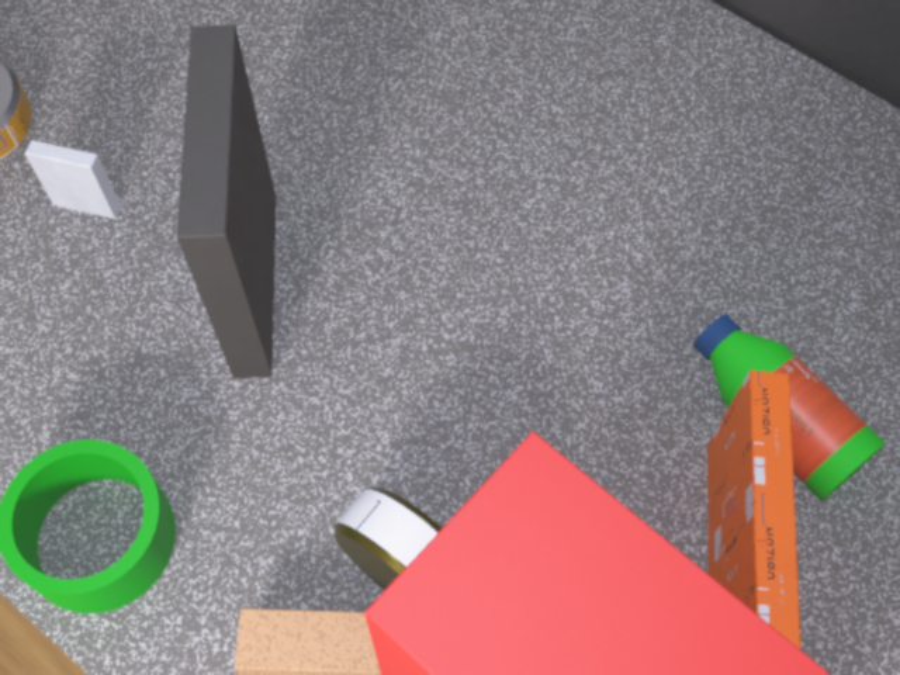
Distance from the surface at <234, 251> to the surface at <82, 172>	200 millimetres
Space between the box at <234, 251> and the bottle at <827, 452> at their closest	275 millimetres
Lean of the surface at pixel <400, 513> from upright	78 deg
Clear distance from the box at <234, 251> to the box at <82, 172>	84 millimetres
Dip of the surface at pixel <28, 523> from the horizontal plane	90 deg
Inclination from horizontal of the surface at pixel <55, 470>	90 deg
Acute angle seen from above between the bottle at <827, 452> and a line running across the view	51 deg
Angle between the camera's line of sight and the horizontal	64 deg
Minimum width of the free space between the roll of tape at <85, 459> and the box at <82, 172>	185 millimetres
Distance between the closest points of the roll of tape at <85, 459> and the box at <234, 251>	84 millimetres
